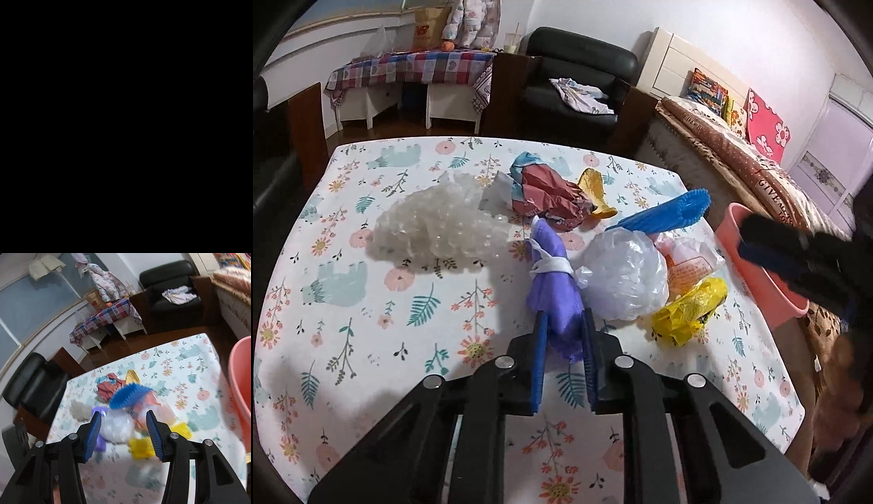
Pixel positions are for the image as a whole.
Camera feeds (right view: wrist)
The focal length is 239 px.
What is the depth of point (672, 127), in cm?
94.8
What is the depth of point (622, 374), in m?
0.07
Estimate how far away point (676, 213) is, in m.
0.15
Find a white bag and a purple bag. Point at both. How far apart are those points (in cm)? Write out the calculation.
White bag: at (625, 275), depth ≈ 14.0 cm
Purple bag: at (551, 279), depth ≈ 13.5 cm
Offset in the image plane ≈ 4.4 cm
Depth offset = 14.0 - 13.5 = 0.5 cm
Distance = √(offset in the image plane² + depth offset²) = √(4.4² + 0.5²) = 4.4 cm
